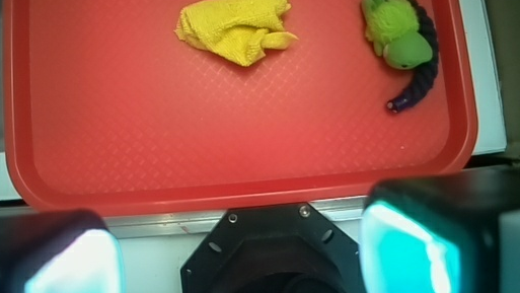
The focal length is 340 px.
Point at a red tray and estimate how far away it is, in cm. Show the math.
Position in the image: (87, 168)
Opposite edges: (3, 57), (461, 23)
Apparent span = sqrt((461 - 3)**2 + (57 - 23)**2) = 459 px
True span ~ 40.7 cm
Depth = focal length * true span / apparent span = 340 * 40.7 / 459 = 30.1 cm
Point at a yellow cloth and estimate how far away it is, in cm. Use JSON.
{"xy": [235, 21], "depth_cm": 28.3}
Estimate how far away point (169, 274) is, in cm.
29.3
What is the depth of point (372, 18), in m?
0.291
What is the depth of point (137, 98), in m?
0.296
